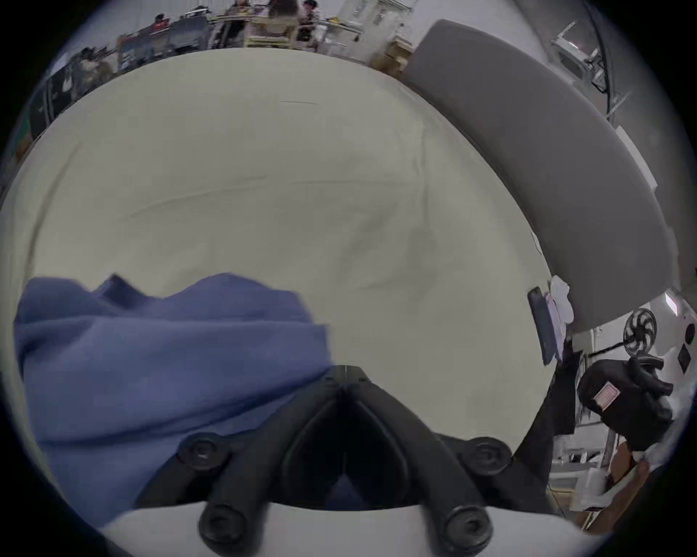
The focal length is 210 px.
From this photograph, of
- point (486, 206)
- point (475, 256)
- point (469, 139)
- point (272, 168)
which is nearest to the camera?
point (272, 168)

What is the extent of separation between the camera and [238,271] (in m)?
0.137

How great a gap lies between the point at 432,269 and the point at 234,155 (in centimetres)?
24.8

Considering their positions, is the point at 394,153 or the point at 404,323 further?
the point at 394,153

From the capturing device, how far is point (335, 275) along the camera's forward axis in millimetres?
166

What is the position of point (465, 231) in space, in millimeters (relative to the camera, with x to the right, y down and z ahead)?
(173, -72, 271)

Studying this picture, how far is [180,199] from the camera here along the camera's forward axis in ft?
0.452

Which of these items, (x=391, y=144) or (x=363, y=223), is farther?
(x=391, y=144)

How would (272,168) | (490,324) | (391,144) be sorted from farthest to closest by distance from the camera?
(391,144), (490,324), (272,168)

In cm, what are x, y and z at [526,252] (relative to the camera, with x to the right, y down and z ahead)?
(41.4, -6.3, 36.5)

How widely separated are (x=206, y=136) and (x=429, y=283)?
0.314 m

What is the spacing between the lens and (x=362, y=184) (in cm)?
22.1

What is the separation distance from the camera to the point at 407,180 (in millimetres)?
263

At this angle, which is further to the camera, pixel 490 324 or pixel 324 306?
pixel 490 324

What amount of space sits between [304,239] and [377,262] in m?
0.067

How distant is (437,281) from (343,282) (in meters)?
0.106

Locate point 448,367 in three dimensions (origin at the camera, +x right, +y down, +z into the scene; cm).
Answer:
(9.4, 8.4, 17.1)

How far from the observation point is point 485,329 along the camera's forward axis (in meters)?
0.210

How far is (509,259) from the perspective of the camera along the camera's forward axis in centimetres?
30.5

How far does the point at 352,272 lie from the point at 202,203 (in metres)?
0.148

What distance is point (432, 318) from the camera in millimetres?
184

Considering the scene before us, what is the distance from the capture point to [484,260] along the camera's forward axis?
261 millimetres

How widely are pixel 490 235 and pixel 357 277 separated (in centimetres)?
29.0
